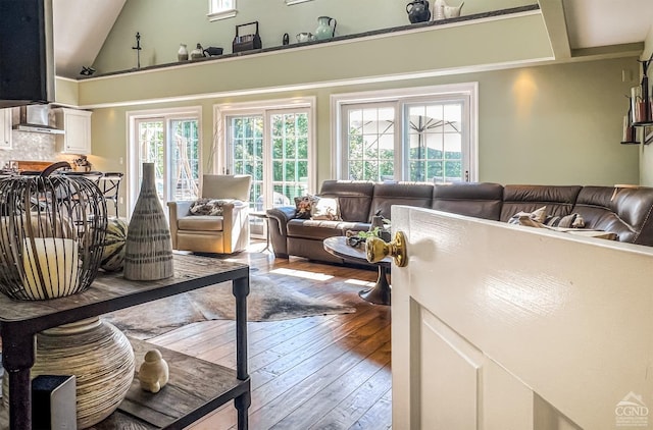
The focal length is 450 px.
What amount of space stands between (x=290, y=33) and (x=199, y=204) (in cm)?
283

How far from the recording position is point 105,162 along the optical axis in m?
8.55

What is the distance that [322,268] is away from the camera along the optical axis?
16.6ft

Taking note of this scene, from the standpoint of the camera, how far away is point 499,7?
5270mm

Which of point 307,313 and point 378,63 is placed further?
point 378,63

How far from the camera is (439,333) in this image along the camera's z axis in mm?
697

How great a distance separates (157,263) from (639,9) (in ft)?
12.5

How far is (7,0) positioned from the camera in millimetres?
1454

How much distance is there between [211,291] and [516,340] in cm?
372

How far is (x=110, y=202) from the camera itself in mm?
8266

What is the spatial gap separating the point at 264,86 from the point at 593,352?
6.12m

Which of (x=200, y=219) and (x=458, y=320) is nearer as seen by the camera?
(x=458, y=320)

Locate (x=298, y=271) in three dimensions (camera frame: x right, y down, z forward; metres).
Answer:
(-0.30, 0.61, 4.85)

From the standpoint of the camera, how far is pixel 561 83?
4.84m

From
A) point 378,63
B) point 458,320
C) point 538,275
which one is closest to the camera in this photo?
point 538,275

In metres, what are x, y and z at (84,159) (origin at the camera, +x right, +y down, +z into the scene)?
(-4.61, -1.06, 8.63)

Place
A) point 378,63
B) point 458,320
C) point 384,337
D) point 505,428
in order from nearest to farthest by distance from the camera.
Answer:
point 505,428
point 458,320
point 384,337
point 378,63

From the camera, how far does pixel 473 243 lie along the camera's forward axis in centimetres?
55

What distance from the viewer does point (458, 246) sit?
0.59 metres

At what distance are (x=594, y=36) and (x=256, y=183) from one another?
4.78 meters

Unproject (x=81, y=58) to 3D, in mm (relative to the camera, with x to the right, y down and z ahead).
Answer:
(-4537, -2896, 8383)

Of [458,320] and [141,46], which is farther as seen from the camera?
[141,46]

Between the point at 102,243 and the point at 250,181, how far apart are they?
531 centimetres
